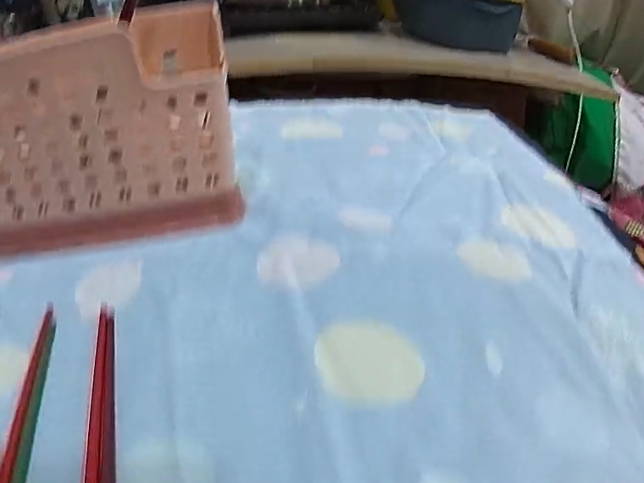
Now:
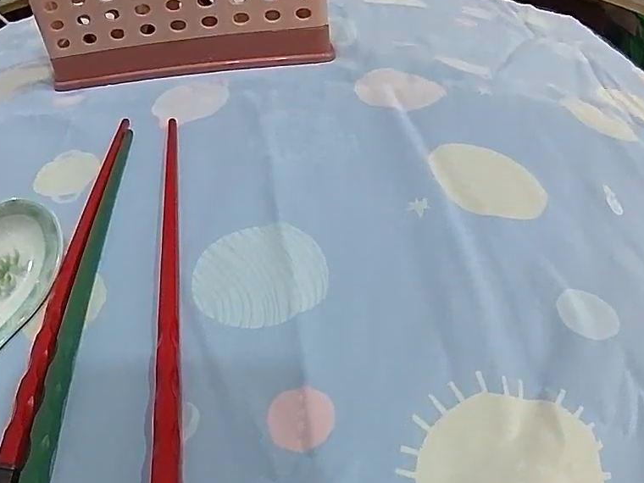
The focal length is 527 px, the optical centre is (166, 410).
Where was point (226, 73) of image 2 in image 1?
[141, 246]
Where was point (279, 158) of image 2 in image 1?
[180, 358]
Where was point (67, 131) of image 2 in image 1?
[0, 317]
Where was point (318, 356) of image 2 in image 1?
out of view
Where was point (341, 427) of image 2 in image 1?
out of view
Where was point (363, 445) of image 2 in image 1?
out of view
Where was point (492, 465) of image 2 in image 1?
out of view
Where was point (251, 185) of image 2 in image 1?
[154, 391]
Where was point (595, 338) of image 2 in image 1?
out of view
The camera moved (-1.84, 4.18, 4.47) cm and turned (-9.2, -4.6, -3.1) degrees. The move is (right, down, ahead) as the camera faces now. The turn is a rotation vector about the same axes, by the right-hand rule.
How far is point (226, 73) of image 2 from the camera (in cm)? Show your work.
In image 1: (141, 246)
Lens distortion: too large to triangulate
Depth ≈ 25.8 cm
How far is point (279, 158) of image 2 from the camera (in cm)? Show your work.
In image 1: (180, 358)
Lens distortion: too large to triangulate
Depth ≈ 20.2 cm
